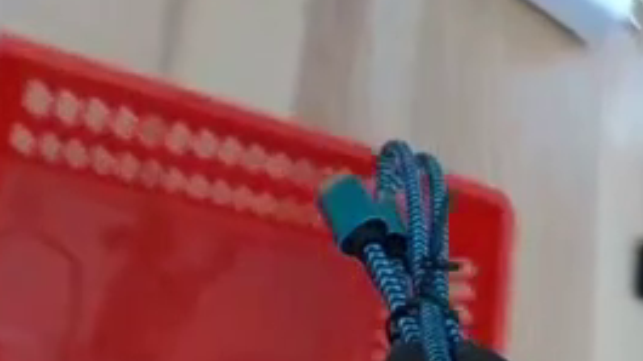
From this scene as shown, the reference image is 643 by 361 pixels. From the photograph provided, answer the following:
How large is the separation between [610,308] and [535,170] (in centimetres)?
6.5

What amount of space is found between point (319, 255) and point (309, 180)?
1.60 inches

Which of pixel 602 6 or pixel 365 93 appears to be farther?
pixel 602 6

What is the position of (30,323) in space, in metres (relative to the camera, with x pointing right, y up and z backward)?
(-0.078, -0.039, -0.214)

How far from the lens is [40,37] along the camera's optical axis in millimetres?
233

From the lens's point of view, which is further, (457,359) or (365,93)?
(365,93)

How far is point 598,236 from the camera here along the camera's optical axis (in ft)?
1.04

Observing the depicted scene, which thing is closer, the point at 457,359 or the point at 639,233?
the point at 457,359

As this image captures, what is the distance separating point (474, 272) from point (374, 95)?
0.09 meters

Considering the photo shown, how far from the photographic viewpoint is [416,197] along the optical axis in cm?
14.2

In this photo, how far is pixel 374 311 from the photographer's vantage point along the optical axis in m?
0.26

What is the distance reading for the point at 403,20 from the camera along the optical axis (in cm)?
29.5

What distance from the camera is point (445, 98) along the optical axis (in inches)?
11.66

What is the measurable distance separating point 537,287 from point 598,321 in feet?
0.11

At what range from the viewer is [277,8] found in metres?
0.27

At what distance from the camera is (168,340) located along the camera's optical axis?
22.9 centimetres

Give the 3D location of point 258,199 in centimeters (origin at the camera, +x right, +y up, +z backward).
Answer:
(-1.8, -0.6, -23.5)
